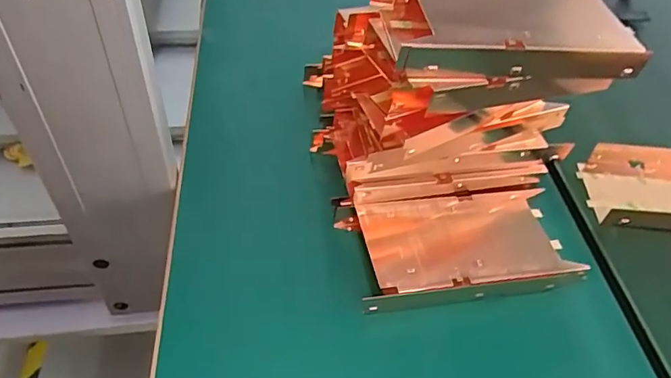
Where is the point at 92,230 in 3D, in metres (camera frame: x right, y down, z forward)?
(-0.224, 0.038, 0.463)

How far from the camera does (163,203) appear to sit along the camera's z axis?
439mm

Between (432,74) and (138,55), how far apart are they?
0.652 feet

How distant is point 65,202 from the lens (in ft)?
1.425

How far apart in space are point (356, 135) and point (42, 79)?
0.836ft

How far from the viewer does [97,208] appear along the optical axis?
438 mm

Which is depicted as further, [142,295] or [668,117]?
[668,117]

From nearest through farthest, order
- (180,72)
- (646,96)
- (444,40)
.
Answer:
1. (444,40)
2. (180,72)
3. (646,96)

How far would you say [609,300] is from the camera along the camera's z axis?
448mm

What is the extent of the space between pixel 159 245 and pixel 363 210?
0.197 meters

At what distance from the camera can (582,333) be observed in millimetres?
450

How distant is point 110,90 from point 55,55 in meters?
0.041

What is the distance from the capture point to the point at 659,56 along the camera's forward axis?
38.05 inches

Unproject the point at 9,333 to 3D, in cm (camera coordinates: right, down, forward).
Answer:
(-36.1, 15.9, 55.5)

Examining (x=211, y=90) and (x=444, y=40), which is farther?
(x=211, y=90)

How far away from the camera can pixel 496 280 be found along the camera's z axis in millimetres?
380

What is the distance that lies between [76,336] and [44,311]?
1.565 ft

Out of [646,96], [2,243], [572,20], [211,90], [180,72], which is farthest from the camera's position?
[646,96]

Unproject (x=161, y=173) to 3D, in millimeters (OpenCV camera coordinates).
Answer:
(-145, -13, 419)

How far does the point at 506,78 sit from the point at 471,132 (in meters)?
0.055

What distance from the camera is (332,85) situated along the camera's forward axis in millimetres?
396

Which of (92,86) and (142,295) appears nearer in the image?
(92,86)

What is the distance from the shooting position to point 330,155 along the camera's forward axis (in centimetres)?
48.2
